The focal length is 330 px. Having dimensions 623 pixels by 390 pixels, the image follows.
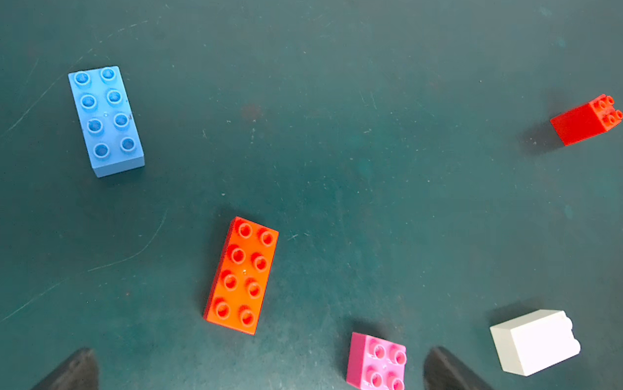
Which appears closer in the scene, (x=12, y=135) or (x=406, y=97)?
(x=12, y=135)

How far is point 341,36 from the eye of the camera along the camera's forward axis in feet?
1.035

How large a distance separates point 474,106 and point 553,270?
163 mm

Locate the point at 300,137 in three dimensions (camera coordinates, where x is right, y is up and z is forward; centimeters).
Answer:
(-1.1, 4.4, 27.0)

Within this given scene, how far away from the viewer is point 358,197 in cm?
27.9

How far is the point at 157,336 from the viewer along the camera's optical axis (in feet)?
0.630

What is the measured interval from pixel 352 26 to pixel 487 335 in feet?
0.917

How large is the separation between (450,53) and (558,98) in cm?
15.1

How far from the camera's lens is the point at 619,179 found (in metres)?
0.432

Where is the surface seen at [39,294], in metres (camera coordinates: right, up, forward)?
(-0.157, -0.054, 0.170)

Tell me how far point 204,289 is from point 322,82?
18.9 centimetres

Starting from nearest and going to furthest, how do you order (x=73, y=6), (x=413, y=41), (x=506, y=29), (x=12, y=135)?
(x=12, y=135) < (x=73, y=6) < (x=413, y=41) < (x=506, y=29)

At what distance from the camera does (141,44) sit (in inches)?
9.21

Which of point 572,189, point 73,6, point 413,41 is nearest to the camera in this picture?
point 73,6

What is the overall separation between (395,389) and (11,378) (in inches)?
8.95

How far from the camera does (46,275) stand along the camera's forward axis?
173 mm

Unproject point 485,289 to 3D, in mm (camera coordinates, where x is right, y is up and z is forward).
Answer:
(144, -75, 310)

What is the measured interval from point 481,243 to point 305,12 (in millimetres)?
251

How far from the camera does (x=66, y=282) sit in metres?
0.176

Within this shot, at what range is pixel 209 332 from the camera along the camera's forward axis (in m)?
0.206

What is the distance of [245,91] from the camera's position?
0.852ft

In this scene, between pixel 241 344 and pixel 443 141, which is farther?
pixel 443 141

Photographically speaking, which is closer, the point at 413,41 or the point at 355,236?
the point at 355,236
